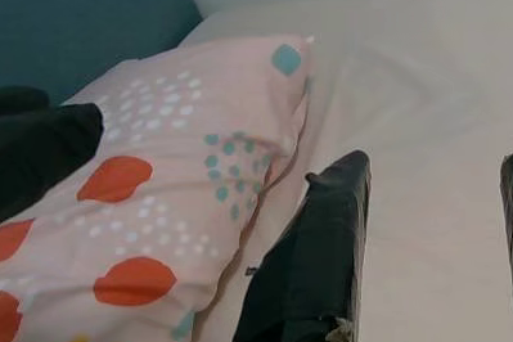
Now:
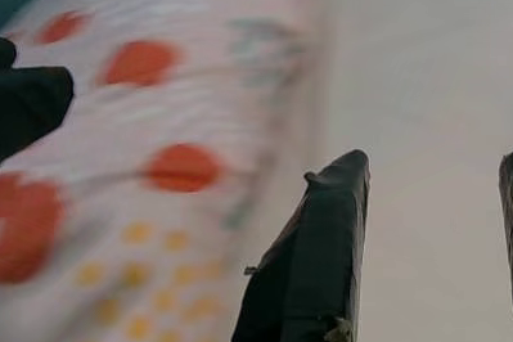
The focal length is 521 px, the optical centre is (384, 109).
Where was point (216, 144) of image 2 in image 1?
[172, 257]
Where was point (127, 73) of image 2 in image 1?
[99, 190]
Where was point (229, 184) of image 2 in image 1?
[178, 297]
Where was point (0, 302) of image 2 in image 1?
out of view
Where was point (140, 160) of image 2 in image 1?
[96, 274]
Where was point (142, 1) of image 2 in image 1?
[134, 117]
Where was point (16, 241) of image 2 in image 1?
out of view
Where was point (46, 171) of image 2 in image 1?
[14, 284]
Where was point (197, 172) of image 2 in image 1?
[148, 286]
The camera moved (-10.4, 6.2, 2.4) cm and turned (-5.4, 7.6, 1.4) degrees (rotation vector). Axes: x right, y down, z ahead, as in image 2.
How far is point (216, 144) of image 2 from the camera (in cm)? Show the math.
Same point in image 1: (172, 257)
Lens distortion: small
Corrected for the turn = (172, 257) rotated by (5.4, -7.6, -1.4) degrees = (96, 219)
Disparity in x = 96 − 216 = -120 px
Pixels from centre = 96 − 384 = -288 px
Depth = (focal length × move right − pixels from centre × move ahead) / disparity = (521 × (-10.4) − (-288) × 2.4) / (-120) = (-5418.4 − (-691.2)) / (-120) = -4727.2 / (-120) = 39.4 cm
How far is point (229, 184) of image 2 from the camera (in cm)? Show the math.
Same point in image 1: (178, 297)
Lens distortion: small
Corrected for the turn = (178, 297) rotated by (5.4, -7.6, -1.4) degrees = (105, 259)
Disparity in x = 105 − 229 = -124 px
Pixels from centre = 105 − 384 = -279 px
Depth = (focal length × move right − pixels from centre × move ahead) / disparity = (521 × (-10.4) − (-279) × 2.4) / (-124) = (-5418.4 − (-669.6)) / (-124) = -4748.8 / (-124) = 38.3 cm
